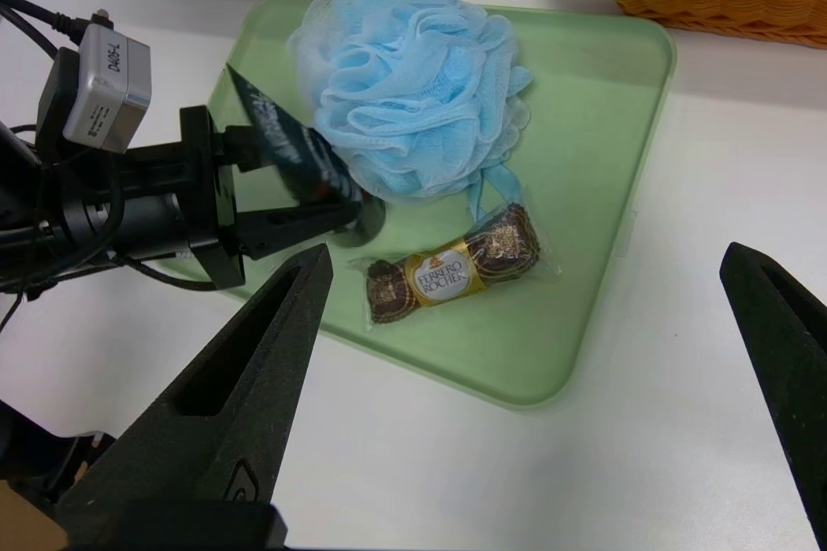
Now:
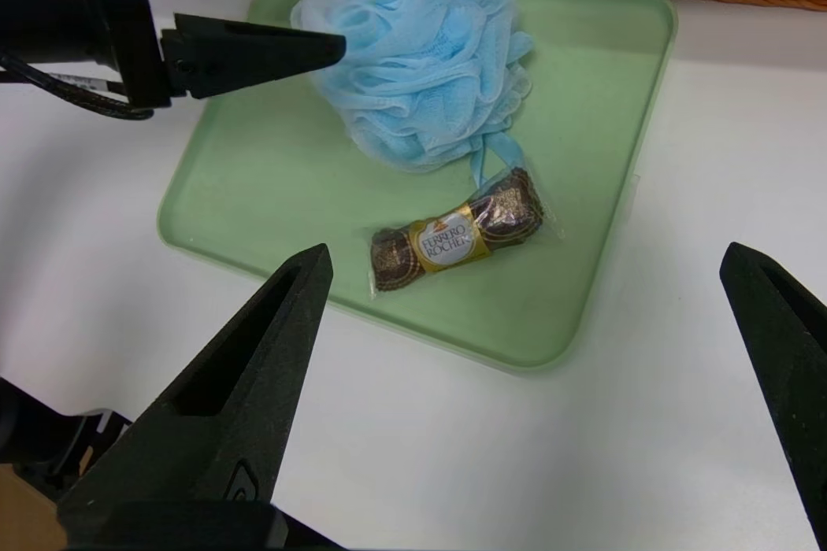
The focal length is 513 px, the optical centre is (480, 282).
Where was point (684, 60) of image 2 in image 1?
[685, 93]
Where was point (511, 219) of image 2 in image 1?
[507, 255]
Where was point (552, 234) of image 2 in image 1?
[549, 270]
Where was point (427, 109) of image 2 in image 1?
[426, 148]
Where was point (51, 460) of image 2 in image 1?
[46, 474]
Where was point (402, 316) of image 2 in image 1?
[398, 347]
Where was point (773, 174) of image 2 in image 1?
[770, 215]
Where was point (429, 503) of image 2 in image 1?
[426, 537]
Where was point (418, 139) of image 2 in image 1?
[417, 176]
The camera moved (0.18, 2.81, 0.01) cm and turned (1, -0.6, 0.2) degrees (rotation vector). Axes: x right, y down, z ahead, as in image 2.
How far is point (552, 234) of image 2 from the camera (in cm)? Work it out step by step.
In image 1: (549, 270)
Lens distortion: small
Corrected for the turn = (549, 270) rotated by (-1, 0.6, -0.2) degrees = (554, 279)
Shift in y = 279 − 234 = 45 px
Pixels from centre = 279 − 282 = -3 px
Depth = (focal length × move down − pixels from centre × move ahead) / shift = (513 × 2.81 − (-3) × 0.01) / 45 = (1441.53 − (-0.03)) / 45 = 1441.56 / 45 = 32.0 cm
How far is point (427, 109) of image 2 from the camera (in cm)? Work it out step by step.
In image 1: (426, 148)
Lens distortion: small
Corrected for the turn = (426, 148) rotated by (-1, 0.6, -0.2) degrees = (431, 158)
Shift in y = 158 − 109 = 49 px
Pixels from centre = 158 − 282 = -124 px
Depth = (focal length × move down − pixels from centre × move ahead) / shift = (513 × 2.81 − (-124) × 0.01) / 49 = (1441.53 − (-1.24)) / 49 = 1442.77 / 49 = 29.4 cm
